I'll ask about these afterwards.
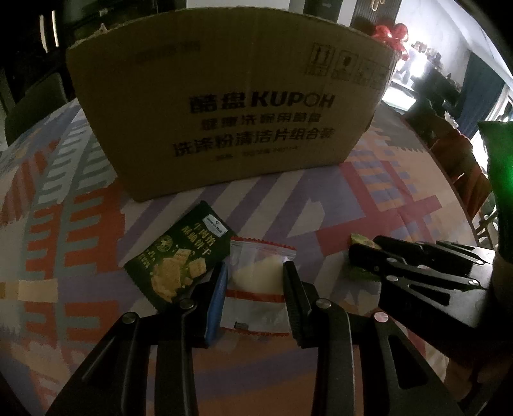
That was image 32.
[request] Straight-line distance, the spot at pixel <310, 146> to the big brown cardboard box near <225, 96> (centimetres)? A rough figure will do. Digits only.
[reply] 10
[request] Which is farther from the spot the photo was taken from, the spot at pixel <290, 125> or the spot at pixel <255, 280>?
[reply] spot at pixel <290, 125>
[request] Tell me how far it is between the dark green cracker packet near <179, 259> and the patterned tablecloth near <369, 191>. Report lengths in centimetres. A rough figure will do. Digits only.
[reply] 21
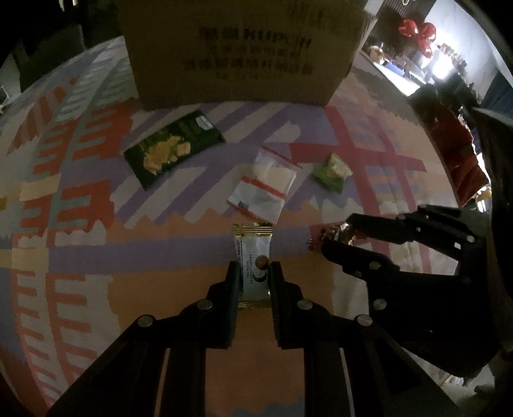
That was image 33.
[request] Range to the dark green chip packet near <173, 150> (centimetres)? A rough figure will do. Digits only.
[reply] 15
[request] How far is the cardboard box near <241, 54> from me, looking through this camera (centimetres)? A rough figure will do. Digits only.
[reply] 14
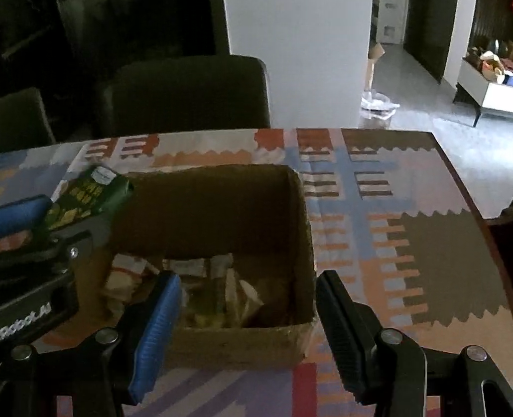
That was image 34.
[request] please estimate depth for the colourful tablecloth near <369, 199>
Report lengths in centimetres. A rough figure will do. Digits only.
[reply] 44
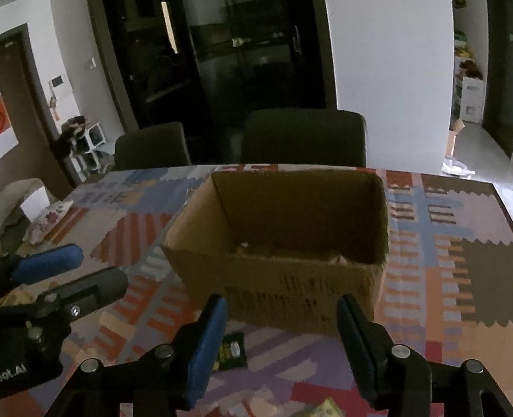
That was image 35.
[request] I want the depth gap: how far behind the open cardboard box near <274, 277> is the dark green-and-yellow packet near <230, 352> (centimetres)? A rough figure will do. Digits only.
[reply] 6
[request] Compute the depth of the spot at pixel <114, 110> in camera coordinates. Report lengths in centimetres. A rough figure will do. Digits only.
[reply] 175
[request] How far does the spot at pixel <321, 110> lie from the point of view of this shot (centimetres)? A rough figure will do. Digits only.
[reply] 66
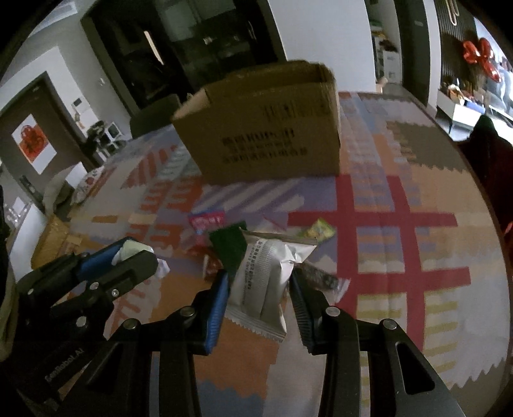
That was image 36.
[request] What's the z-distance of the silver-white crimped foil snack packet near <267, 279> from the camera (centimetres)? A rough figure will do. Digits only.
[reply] 10
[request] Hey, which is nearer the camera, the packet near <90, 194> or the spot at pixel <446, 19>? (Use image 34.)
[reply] packet near <90, 194>
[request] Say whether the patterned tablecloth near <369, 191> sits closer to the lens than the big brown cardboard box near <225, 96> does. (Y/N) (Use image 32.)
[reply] N
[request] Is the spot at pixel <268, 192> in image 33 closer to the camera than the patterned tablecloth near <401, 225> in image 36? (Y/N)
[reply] Y
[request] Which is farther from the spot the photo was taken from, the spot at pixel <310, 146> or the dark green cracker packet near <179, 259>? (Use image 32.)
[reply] spot at pixel <310, 146>
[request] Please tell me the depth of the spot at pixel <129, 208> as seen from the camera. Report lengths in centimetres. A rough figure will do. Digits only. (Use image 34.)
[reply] 30
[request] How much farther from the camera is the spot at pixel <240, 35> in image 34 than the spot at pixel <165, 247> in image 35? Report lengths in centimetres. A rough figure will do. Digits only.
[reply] 84
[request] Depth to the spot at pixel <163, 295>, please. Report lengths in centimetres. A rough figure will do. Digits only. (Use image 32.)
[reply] 12
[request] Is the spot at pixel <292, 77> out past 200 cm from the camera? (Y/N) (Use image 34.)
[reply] N
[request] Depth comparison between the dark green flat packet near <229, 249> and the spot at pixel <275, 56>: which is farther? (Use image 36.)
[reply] spot at pixel <275, 56>
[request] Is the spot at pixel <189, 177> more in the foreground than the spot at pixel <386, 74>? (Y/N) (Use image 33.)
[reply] Y
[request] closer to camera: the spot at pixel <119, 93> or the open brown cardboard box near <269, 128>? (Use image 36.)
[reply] open brown cardboard box near <269, 128>
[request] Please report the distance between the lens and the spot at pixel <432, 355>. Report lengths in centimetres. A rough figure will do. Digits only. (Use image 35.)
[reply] 23
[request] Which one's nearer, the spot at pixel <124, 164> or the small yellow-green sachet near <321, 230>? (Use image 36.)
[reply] small yellow-green sachet near <321, 230>
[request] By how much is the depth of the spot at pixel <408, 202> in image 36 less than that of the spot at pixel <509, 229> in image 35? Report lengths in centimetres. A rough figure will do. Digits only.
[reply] 11
